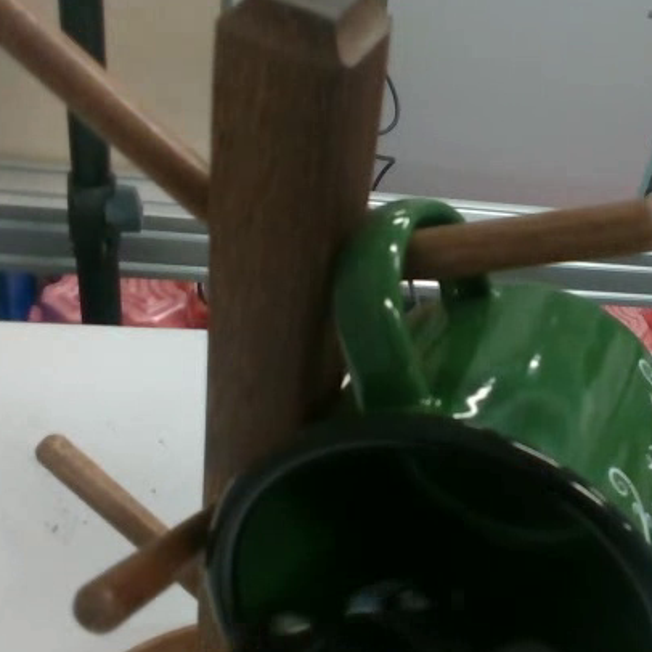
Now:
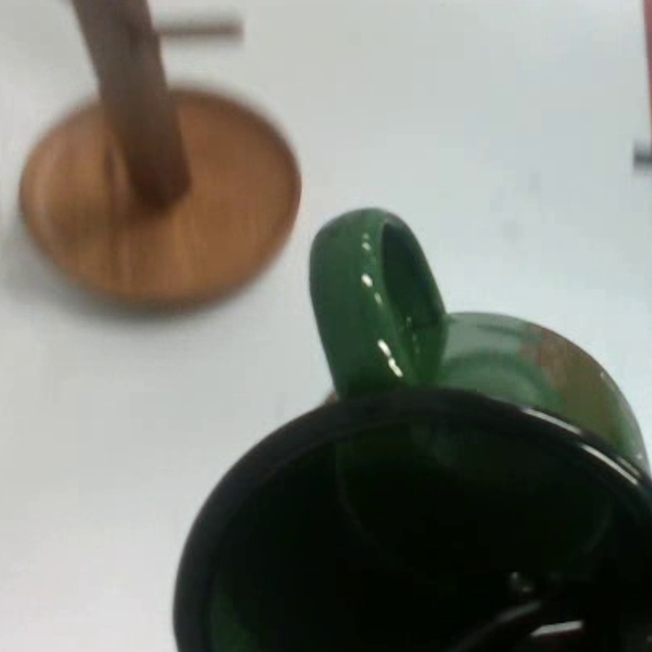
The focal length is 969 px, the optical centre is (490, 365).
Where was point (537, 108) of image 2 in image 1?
hidden
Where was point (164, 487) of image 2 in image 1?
out of view
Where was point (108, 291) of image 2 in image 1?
out of view
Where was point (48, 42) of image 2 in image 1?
[8, 583]
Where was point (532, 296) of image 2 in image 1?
out of view
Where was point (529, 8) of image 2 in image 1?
hidden
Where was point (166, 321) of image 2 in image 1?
out of view
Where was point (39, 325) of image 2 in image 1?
out of view
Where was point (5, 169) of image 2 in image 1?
out of view
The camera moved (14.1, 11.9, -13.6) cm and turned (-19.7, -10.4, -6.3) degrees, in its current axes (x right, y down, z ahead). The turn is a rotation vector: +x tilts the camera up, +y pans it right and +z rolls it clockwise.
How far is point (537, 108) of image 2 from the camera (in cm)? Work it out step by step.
Match in image 1: hidden, so can't triangulate
Depth by eye ≈ 63.0 cm
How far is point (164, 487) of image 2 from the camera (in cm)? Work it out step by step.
Match in image 1: out of view, so can't triangulate
Depth by eye ≈ 48.3 cm
